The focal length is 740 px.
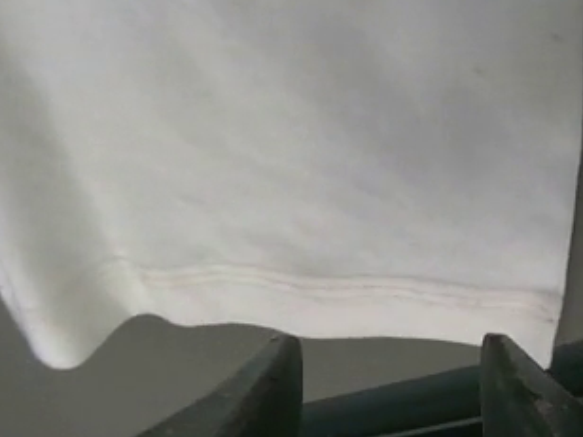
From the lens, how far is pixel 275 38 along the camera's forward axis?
15.1 cm

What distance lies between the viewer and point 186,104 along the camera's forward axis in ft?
0.553

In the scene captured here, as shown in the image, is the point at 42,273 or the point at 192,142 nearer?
the point at 192,142

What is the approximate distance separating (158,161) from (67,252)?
0.045 m

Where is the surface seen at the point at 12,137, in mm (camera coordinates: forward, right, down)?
(192, -66, -19)

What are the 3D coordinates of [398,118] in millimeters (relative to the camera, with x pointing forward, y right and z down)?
(153, 22, -21)

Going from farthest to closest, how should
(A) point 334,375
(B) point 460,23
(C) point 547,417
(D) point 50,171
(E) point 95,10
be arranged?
1. (A) point 334,375
2. (D) point 50,171
3. (E) point 95,10
4. (B) point 460,23
5. (C) point 547,417

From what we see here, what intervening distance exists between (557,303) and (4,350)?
0.601 feet

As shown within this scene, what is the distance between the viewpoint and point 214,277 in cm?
20.0

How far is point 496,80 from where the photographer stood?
0.461ft

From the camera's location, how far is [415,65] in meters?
0.144

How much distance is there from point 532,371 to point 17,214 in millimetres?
143

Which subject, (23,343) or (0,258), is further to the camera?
(23,343)

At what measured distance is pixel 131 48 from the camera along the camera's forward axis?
16.4cm

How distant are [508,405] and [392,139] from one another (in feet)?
0.224

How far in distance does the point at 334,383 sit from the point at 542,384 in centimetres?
11.7

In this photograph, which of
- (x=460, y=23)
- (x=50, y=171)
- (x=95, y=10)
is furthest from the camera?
(x=50, y=171)

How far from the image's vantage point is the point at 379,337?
20.0 centimetres

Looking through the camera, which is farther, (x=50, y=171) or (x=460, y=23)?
(x=50, y=171)

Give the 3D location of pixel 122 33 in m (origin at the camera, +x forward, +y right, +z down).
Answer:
(0.162, -0.034, -0.038)

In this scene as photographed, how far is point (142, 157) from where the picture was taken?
0.598 feet

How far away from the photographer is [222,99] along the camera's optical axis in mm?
164

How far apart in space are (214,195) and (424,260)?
52 mm
